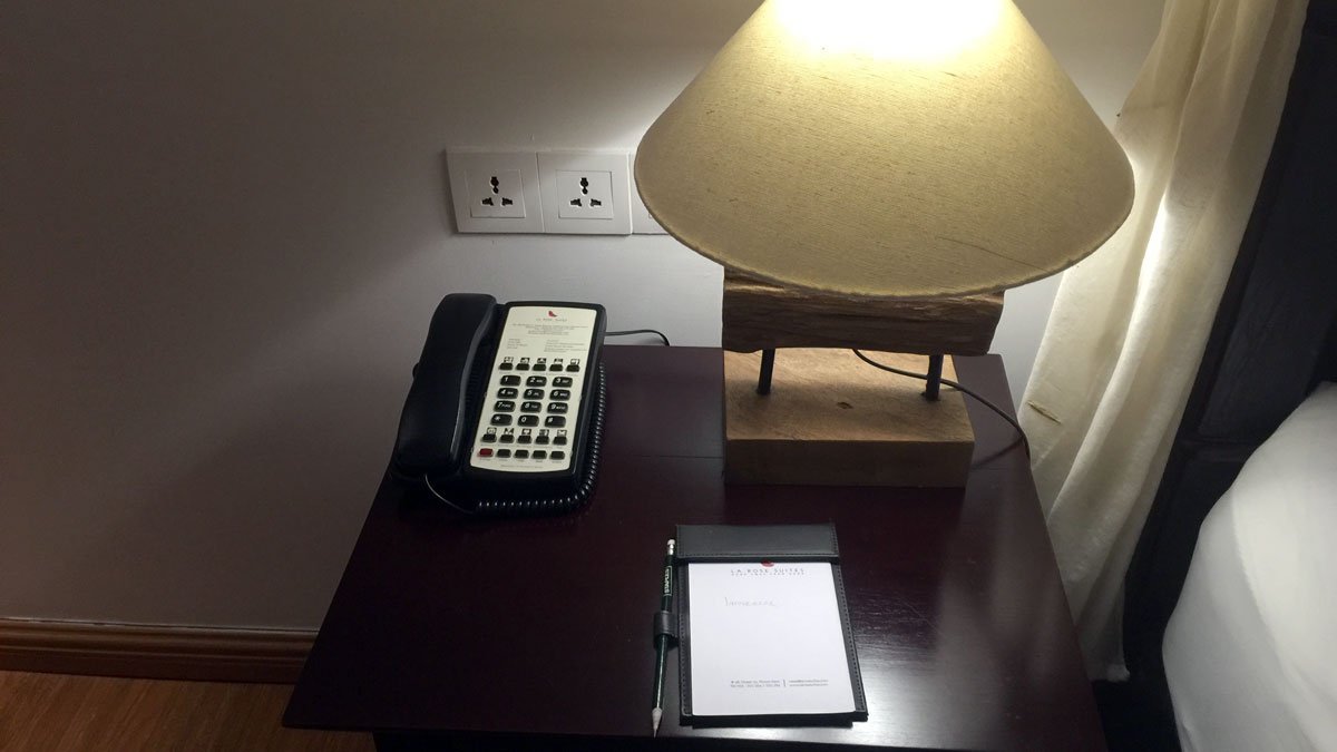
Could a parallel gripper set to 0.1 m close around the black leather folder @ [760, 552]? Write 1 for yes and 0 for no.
0
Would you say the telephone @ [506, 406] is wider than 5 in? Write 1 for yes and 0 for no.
1
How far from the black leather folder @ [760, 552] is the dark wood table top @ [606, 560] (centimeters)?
In the real scene, the dark wood table top @ [606, 560] and the black leather folder @ [760, 552] are separated by 12.6 cm, point to point.
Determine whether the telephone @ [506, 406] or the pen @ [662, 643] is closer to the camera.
From the camera's viewpoint, the closer of the telephone @ [506, 406] and the pen @ [662, 643] is the pen.
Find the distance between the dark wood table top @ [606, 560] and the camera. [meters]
The dark wood table top @ [606, 560] sits 1.004 m from the camera.
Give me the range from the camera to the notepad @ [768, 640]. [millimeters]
Relative to the camera, the notepad @ [768, 640] sits at a depth of 928 mm.
